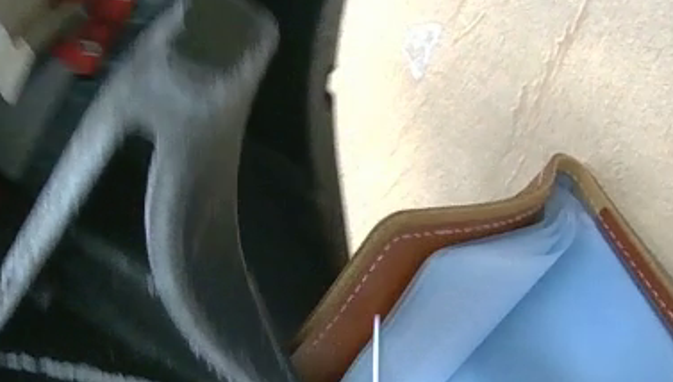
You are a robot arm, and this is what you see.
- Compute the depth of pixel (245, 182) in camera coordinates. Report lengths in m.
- Around 0.150 m.
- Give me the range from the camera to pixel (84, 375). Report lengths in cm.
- 14.1 cm, roughly.
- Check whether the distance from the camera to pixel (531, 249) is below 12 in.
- Yes
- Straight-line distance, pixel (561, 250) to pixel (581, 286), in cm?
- Estimated: 1.2 cm.
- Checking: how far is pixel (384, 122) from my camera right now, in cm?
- Roughly 25.8 cm.
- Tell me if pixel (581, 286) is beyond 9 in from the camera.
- No
